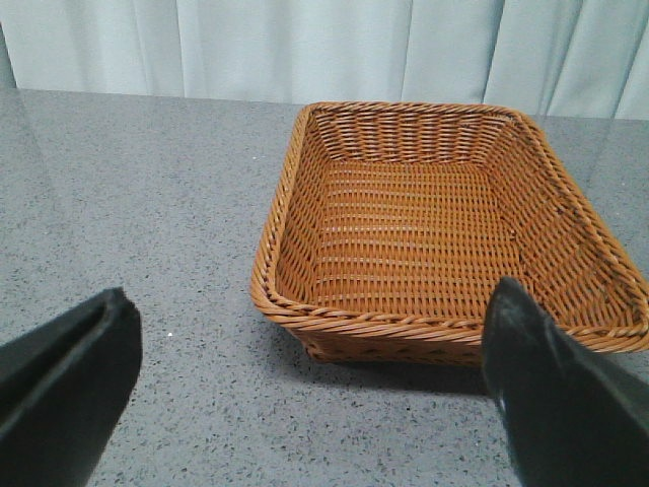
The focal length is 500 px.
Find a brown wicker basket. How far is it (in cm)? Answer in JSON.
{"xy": [409, 203], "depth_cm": 48.9}
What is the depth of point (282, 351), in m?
0.341
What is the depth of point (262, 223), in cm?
47.0
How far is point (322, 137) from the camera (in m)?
0.544
